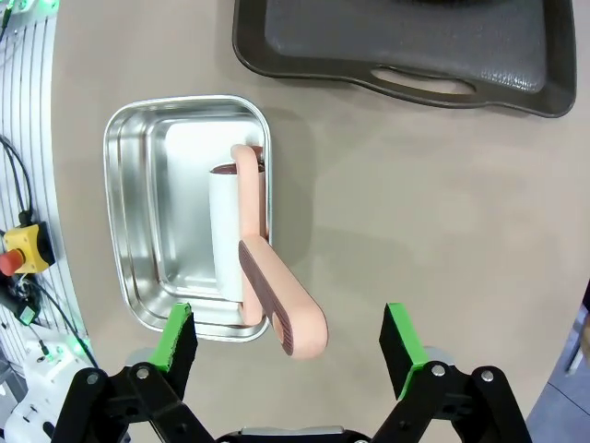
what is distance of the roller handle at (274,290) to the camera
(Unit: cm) It's about 15.4 centimeters away.
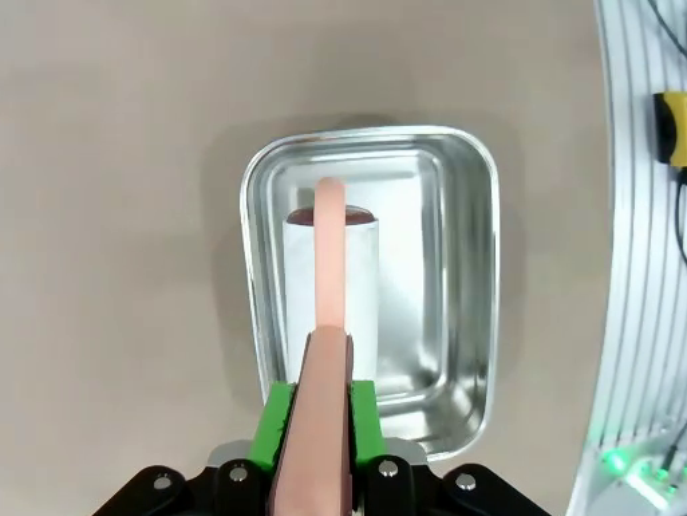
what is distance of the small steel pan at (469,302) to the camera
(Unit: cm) It's about 27.8 centimeters away.
